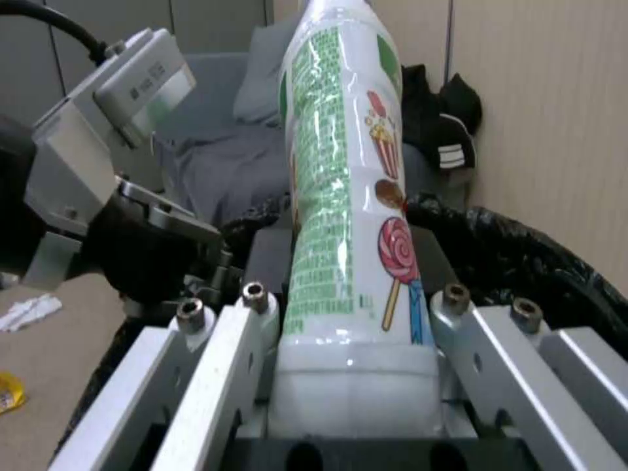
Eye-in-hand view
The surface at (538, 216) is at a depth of 81.6 cm.
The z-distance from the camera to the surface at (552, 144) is 76.3 cm.
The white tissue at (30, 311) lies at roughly 89.2 cm from the camera.
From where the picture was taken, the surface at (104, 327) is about 79.8 cm away.
